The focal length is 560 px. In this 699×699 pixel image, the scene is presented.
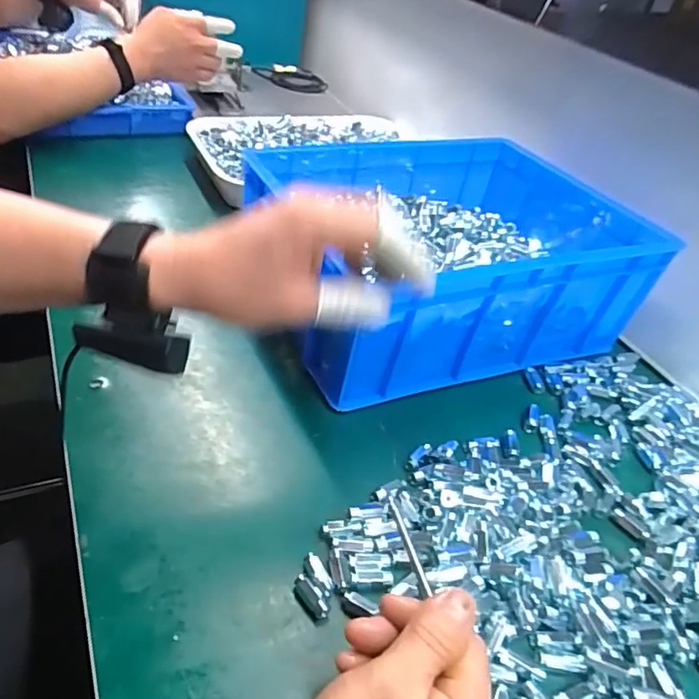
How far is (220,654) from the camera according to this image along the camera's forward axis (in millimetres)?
305

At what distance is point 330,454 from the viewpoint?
442mm

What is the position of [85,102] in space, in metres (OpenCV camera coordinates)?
(-0.376, -0.347, 0.788)

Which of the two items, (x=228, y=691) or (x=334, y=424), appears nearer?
(x=228, y=691)

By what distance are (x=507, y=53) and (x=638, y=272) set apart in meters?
0.391

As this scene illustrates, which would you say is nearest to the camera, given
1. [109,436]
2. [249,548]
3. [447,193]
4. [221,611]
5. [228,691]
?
[228,691]

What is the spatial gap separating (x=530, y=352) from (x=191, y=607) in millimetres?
411

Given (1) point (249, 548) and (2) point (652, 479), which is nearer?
(1) point (249, 548)

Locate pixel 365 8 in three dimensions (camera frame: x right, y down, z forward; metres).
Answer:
(0.020, -0.578, 1.034)

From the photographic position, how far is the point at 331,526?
1.246ft

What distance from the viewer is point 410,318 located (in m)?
0.442

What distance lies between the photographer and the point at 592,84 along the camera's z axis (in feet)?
2.293

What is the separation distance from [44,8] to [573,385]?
1034mm

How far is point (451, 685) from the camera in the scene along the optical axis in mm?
248

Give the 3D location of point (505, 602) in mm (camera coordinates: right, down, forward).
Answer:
(98, 162, 355)

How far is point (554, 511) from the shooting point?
422mm

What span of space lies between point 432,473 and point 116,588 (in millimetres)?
241

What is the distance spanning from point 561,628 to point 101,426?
353mm

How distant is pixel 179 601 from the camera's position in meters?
0.322

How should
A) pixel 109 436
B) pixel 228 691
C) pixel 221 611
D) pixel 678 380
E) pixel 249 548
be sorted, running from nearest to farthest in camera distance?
pixel 228 691, pixel 221 611, pixel 249 548, pixel 109 436, pixel 678 380

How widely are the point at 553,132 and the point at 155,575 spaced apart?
0.730 m

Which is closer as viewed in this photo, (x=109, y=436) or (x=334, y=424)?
(x=109, y=436)

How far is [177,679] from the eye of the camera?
0.288m
